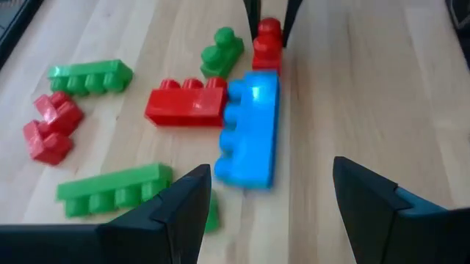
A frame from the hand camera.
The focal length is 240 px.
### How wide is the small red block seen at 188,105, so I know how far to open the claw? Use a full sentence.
For the small red block seen at 188,105, the width is 58 millimeters.

